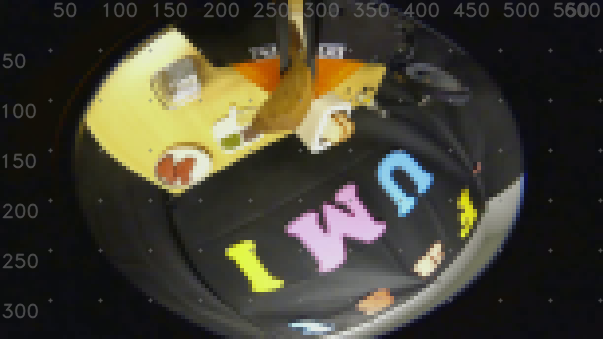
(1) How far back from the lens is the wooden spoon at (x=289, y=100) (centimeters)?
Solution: 9.6 cm
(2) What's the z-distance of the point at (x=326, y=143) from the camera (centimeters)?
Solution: 52.5 cm
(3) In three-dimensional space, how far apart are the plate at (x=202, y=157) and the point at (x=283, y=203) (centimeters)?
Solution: 37.7 cm
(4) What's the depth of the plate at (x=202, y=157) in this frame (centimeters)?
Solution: 42.6 cm
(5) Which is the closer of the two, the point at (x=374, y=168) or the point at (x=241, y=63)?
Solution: the point at (x=241, y=63)
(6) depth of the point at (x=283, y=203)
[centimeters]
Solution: 60.8 cm
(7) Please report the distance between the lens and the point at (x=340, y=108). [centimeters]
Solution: 38.8 cm
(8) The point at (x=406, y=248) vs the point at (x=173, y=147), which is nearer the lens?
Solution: the point at (x=173, y=147)
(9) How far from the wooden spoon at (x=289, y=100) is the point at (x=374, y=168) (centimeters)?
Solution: 64.7 cm
